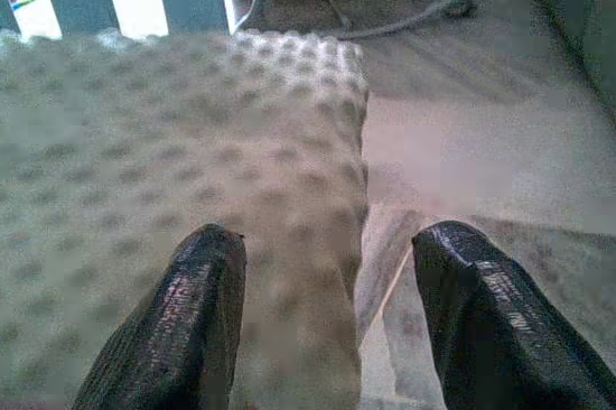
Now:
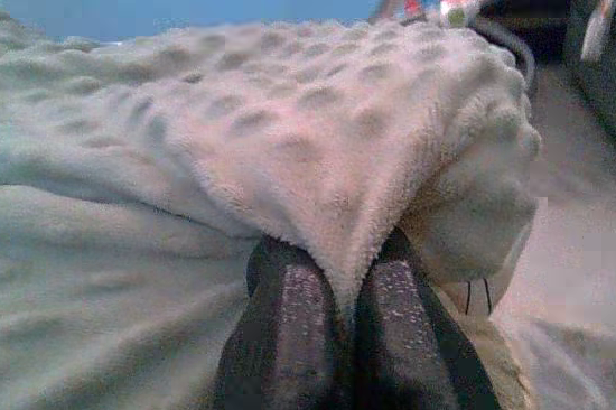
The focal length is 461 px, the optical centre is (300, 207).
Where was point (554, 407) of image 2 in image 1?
hidden
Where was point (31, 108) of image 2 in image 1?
out of view
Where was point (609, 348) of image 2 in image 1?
[534, 234]
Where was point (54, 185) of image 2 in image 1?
out of view
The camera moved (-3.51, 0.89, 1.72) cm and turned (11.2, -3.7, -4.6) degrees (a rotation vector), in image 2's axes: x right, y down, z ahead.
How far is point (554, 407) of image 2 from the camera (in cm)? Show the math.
Same point in image 1: hidden, so can't triangulate
Depth ≈ 57.7 cm
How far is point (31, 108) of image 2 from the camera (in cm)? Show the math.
Same point in image 1: out of view, so can't triangulate
Depth ≈ 15.2 cm
